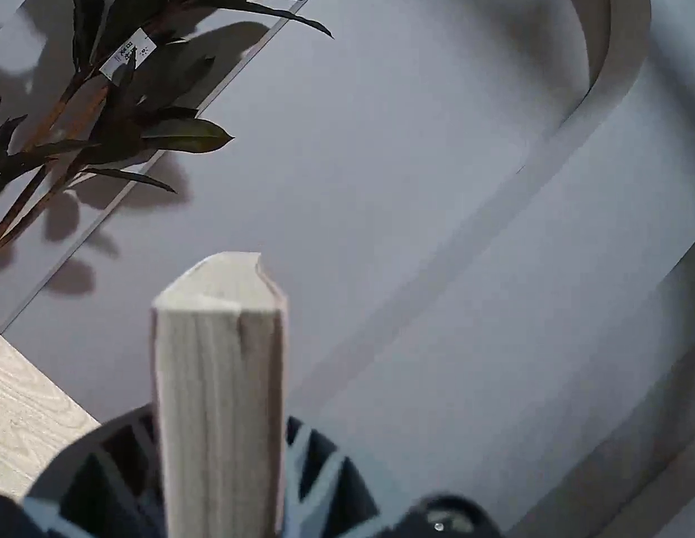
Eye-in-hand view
Input: Tell me the distance from the viewpoint to the spot at [401, 218].
[A] 3.35 m
[B] 6.73 m
[C] 1.66 m
[D] 13.55 m
Output: [C]
Input: Tell me the distance from the viewpoint to the spot at [517, 278].
[A] 2.29 m
[B] 0.74 m
[C] 1.57 m
[D] 1.08 m
Output: [C]
Input: Tell me the distance from the viewpoint to the spot at [43, 349].
[A] 1.51 m
[B] 0.85 m
Output: [A]
Input: Tell me the distance from the viewpoint to the spot at [378, 205].
[A] 7.65 m
[B] 3.54 m
[C] 1.64 m
Output: [C]
Input: Tell me the distance from the viewpoint to the spot at [579, 346].
[A] 1.04 m
[B] 0.40 m
[C] 0.65 m
[D] 1.67 m
Output: [D]
Input: Tell me the distance from the viewpoint to the spot at [27, 409].
[A] 0.73 m
[B] 0.34 m
[C] 0.16 m
[D] 1.59 m
Output: [B]
Input: Give the depth of the spot at [274, 82] relative to the camera.
[A] 0.53 m
[B] 1.06 m
[C] 0.75 m
[D] 1.50 m
Output: [D]
